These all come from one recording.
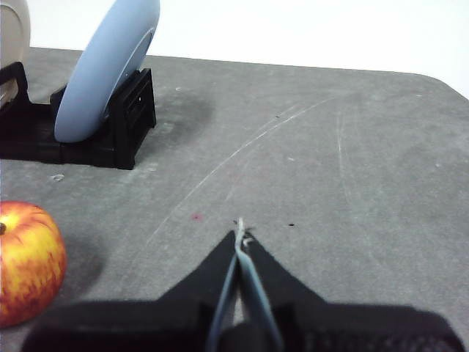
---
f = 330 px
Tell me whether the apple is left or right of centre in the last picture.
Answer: Left.
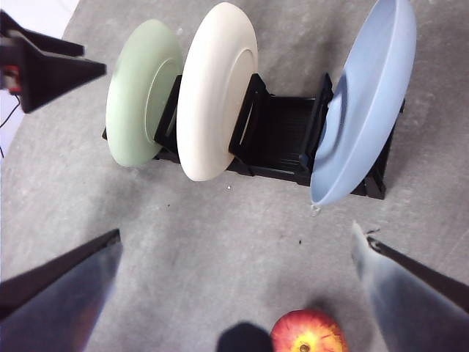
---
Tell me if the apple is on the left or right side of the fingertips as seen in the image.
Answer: Right.
